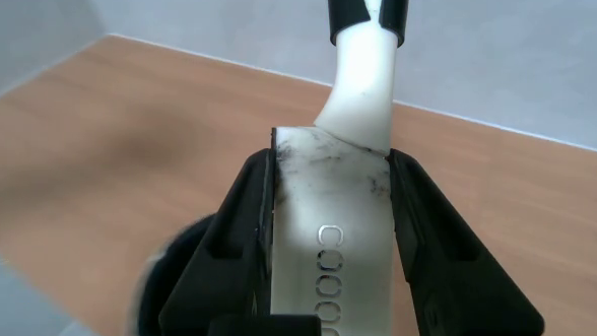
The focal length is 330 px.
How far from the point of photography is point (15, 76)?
2.721ft

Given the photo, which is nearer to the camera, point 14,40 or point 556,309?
point 556,309

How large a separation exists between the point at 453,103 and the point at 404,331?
0.396m

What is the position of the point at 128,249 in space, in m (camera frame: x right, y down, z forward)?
(-0.264, 0.126, 0.517)

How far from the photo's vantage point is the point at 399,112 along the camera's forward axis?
0.629 metres

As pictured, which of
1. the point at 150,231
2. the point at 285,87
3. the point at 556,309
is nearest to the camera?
the point at 556,309

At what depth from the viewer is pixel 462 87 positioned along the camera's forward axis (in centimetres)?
55.6

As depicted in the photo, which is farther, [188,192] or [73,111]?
[73,111]

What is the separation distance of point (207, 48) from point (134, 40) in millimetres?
318

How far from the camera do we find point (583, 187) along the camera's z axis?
507 mm

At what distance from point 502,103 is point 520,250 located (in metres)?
0.242

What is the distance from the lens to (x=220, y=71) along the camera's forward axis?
83.8cm

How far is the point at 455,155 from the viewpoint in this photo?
559mm

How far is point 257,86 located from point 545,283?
65.1cm

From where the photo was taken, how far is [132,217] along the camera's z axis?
1.842 feet

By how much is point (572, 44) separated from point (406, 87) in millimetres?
245

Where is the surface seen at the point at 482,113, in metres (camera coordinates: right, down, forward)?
(0.322, -0.096, 0.567)

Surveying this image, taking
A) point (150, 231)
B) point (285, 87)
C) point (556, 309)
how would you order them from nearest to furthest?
point (556, 309), point (150, 231), point (285, 87)

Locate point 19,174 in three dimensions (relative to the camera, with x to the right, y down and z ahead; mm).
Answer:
(-563, 12, 675)

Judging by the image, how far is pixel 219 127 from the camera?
0.706 meters

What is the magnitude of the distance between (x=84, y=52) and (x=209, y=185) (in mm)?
667

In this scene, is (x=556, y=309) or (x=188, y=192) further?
(x=188, y=192)

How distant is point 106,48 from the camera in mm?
980
